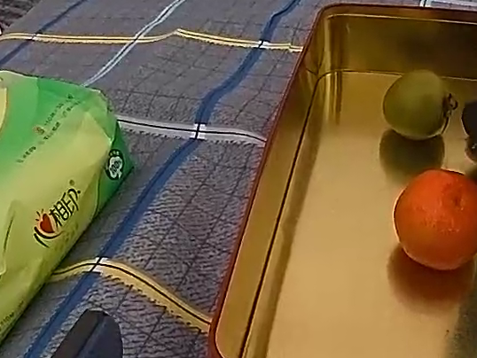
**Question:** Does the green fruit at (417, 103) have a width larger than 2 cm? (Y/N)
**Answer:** Y

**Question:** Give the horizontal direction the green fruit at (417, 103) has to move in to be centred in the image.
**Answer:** left

